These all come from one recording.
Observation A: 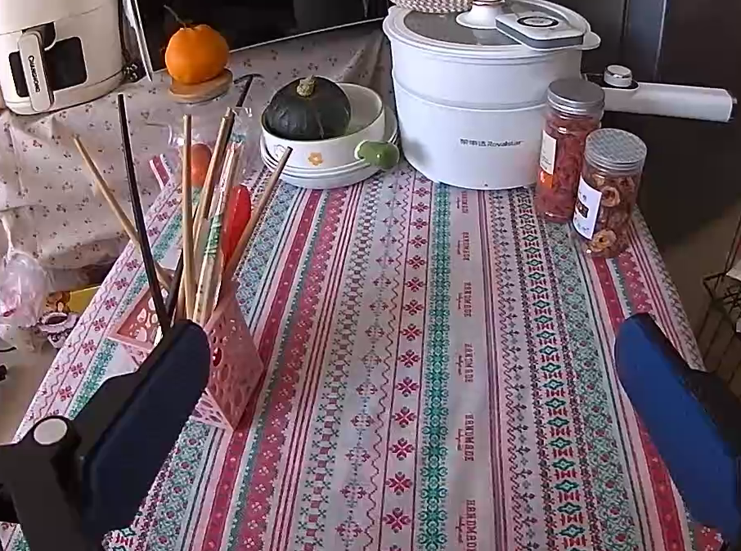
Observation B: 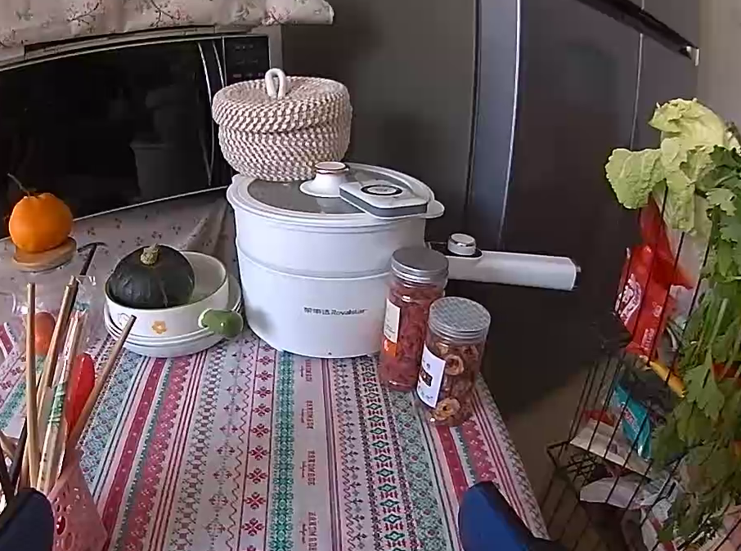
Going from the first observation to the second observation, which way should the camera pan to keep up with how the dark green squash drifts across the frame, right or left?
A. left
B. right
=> A
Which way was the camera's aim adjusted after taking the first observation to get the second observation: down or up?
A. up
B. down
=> A
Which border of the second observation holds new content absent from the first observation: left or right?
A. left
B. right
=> B
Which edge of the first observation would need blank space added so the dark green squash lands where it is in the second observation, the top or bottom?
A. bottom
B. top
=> B
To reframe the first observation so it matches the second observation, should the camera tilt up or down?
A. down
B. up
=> B
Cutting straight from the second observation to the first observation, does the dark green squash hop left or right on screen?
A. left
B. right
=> B
